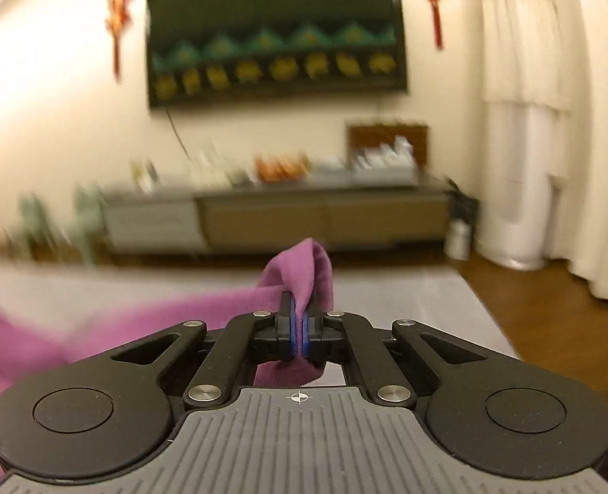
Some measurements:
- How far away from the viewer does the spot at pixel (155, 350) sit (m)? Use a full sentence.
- The camera's distance to the spot at pixel (155, 350) comes out to 0.08 m.
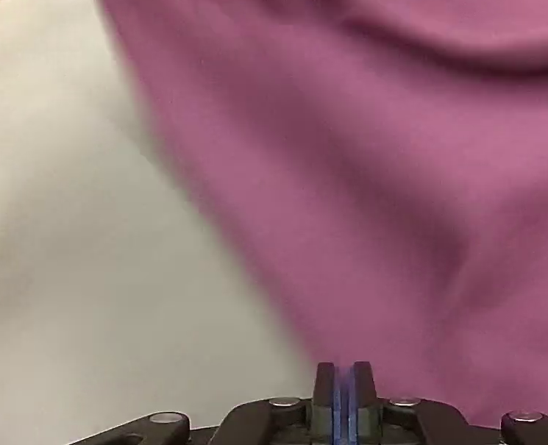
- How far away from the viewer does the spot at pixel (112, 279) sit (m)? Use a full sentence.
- The camera's distance to the spot at pixel (112, 279) comes out to 0.22 m.
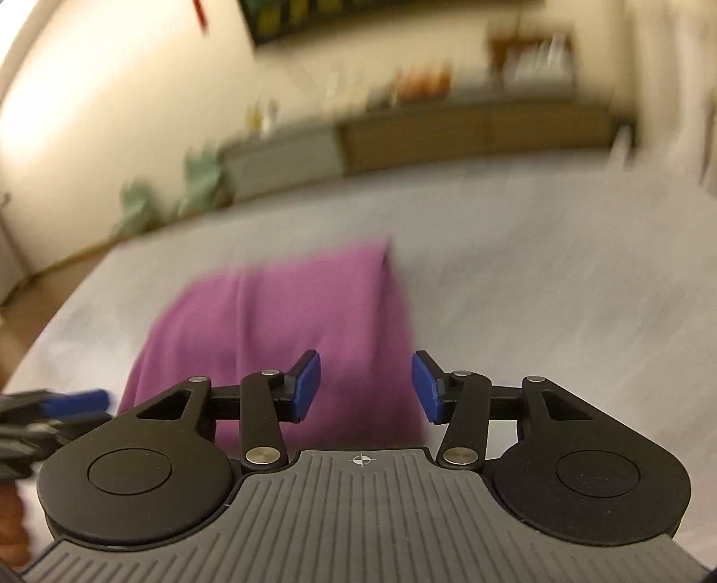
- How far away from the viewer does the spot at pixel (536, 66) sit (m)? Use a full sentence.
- The camera's distance to the spot at pixel (536, 66) comes out to 0.96 m.
